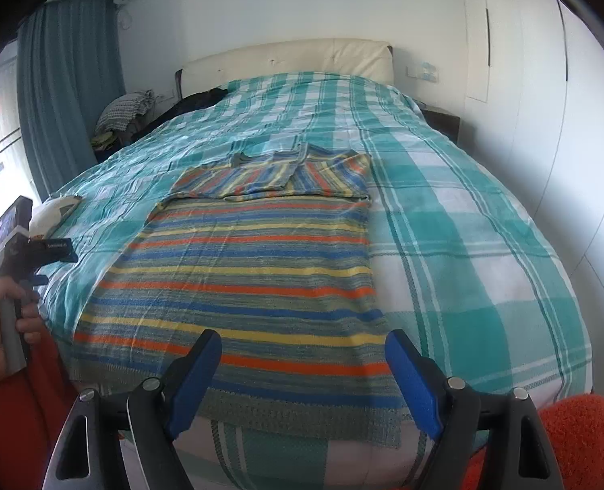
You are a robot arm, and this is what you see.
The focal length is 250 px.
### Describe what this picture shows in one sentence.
A striped garment is laid out on a bed with a checked cover, with black and blue gripper fingers in the foreground and a hand holding a device at the left.

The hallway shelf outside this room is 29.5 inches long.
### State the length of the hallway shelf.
29.5 inches

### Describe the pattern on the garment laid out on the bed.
It has horizontal stripes in orange, blue, yellow and grey.

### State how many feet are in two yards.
There are six feet in two yards.

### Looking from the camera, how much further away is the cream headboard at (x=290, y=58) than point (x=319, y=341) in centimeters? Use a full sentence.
From the camera, the cream headboard at (x=290, y=58) is more distant than point (x=319, y=341) by 117.3 cm.

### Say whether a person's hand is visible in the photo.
Yes, at the left edge.

